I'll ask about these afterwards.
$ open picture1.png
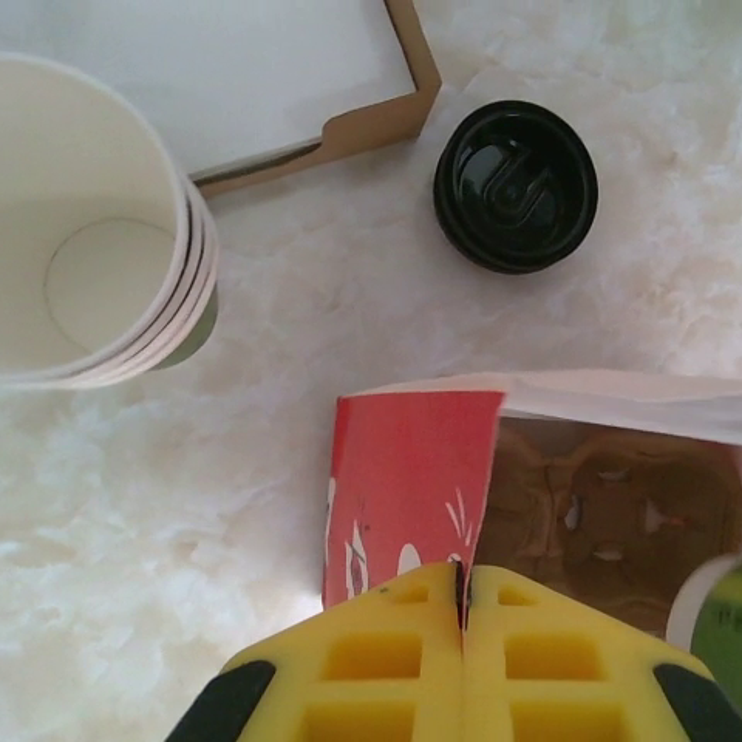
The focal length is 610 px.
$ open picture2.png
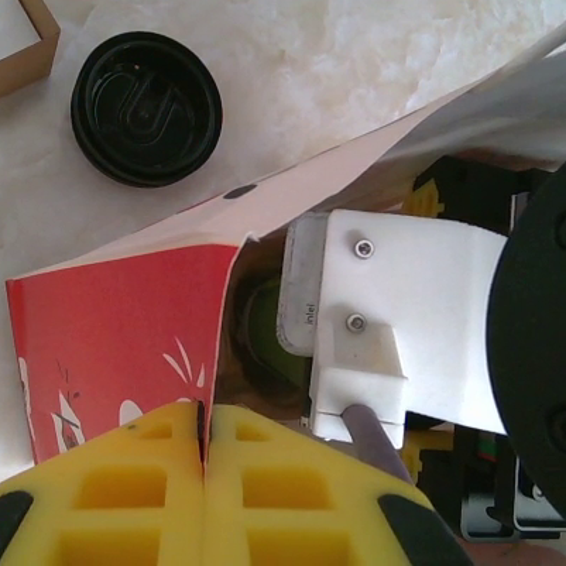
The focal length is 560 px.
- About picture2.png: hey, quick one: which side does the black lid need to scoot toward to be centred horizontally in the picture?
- Right
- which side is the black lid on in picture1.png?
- Right
